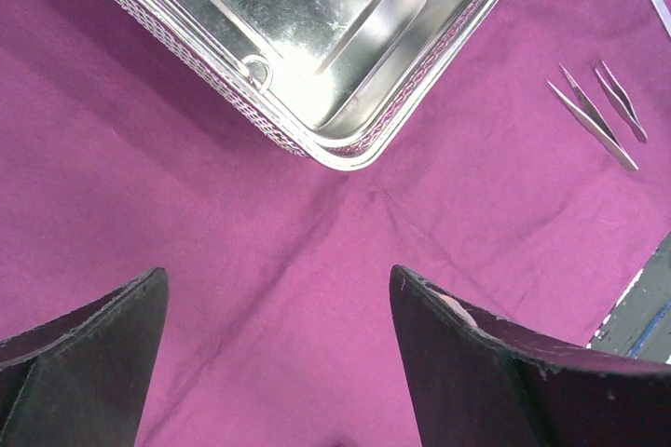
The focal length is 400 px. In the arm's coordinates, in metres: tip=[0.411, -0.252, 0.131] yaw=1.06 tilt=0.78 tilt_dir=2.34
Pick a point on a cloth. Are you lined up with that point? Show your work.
Cloth: at (79, 172)
Spot straight below the gripper: (230, 229)
Gap right in the image ≈ -0.085 m
Gap up in the image ≈ 0.037 m
Image right, in the arm's axes = (cos(yaw), sin(yaw)) = (cos(1.06), sin(1.06)) = (0.489, 0.872)
Image up, in the arm's axes = (-sin(yaw), cos(yaw)) = (-0.872, 0.489)
Move = gap right · image right + gap up · image up = -0.085 · (0.489, 0.872) + 0.037 · (-0.872, 0.489) = (-0.074, -0.056) m
Goal = tip + move = (0.411, -0.252) + (-0.074, -0.056) = (0.337, -0.308) m
Distance to move = √((-0.074)² + (-0.056)²) = 0.093 m
Lined up (within 0.02 m)? 0.093 ≥ 0.02, so no
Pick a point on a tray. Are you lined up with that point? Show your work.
Tray: at (326, 67)
Spot straight below the gripper: (230, 229)
Gap right in the image ≈ 0.063 m
Gap up in the image ≈ 0.102 m
Image right, in the arm's axes = (cos(yaw), sin(yaw)) = (cos(1.06), sin(1.06)) = (0.489, 0.872)
Image up, in the arm's axes = (-sin(yaw), cos(yaw)) = (-0.872, 0.489)
Move = gap right · image right + gap up · image up = 0.063 · (0.489, 0.872) + 0.102 · (-0.872, 0.489) = (-0.058, 0.105) m
Goal = tip + move = (0.411, -0.252) + (-0.058, 0.105) = (0.353, -0.147) m
Distance to move = √((-0.058)² + 0.105²) = 0.120 m
Lined up (within 0.02 m)? 0.120 ≥ 0.02, so no
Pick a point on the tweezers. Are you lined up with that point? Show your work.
Tweezers: at (614, 92)
Spot straight below the gripper: (230, 229)
Gap right in the image ≈ 0.330 m
Gap up in the image ≈ 0.101 m
Image right, in the arm's axes = (cos(yaw), sin(yaw)) = (cos(1.06), sin(1.06)) = (0.489, 0.872)
Image up, in the arm's axes = (-sin(yaw), cos(yaw)) = (-0.872, 0.489)
Move = gap right · image right + gap up · image up = 0.330 · (0.489, 0.872) + 0.101 · (-0.872, 0.489) = (0.073, 0.337) m
Goal = tip + move = (0.411, -0.252) + (0.073, 0.337) = (0.484, 0.085) m
Distance to move = √(0.073² + 0.337²) = 0.345 m
Lined up (within 0.02 m)? 0.345 ≥ 0.02, so no
